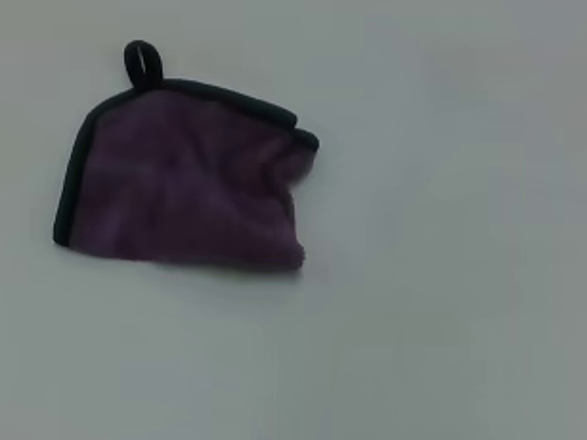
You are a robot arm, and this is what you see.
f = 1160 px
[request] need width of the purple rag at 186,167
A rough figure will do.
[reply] Around 11 cm
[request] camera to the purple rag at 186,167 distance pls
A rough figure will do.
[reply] Around 58 cm
